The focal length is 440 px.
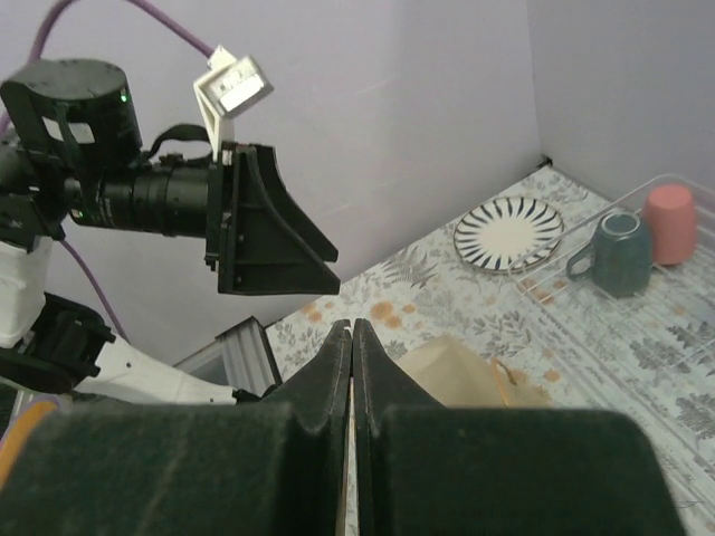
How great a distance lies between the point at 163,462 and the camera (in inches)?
1.24

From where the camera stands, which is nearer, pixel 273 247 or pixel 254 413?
pixel 254 413

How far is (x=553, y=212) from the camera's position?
845 millimetres

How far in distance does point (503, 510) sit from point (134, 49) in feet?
2.409

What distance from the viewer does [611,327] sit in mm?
663

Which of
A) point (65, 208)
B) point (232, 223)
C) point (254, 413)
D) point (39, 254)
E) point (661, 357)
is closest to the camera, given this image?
point (254, 413)

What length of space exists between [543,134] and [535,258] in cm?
32.7

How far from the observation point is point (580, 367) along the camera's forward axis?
0.638 metres

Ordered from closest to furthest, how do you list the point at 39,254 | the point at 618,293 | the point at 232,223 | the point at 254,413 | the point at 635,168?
the point at 254,413
the point at 232,223
the point at 39,254
the point at 618,293
the point at 635,168

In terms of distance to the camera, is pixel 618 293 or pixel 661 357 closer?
pixel 661 357

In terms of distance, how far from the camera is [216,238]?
0.310 meters

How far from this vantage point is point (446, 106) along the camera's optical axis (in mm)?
836

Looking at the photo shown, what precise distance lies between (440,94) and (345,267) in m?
0.397

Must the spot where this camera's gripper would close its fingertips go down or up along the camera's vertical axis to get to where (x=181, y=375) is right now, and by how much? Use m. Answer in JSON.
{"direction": "down", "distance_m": 0.119}

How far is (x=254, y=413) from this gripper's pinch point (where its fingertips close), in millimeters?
116

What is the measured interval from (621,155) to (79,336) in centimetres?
88.2

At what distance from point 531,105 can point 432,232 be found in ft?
1.096

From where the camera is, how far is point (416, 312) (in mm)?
815

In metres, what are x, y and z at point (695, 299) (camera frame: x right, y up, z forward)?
(0.502, -0.040, 0.645)

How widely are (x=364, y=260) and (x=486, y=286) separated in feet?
0.924

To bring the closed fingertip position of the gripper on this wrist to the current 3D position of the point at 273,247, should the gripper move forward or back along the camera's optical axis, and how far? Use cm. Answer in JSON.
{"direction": "forward", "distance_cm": 15.9}

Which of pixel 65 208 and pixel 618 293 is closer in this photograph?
pixel 65 208

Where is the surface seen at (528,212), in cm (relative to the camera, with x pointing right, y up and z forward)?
(34.1, 12.0, 87.3)

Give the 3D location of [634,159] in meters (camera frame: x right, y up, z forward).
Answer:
(0.477, 0.197, 0.751)

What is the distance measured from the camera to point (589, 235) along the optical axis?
794mm

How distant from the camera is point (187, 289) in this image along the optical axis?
856 mm

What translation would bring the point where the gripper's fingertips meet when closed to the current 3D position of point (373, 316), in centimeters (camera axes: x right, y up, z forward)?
(3.2, -6.5, 69.5)
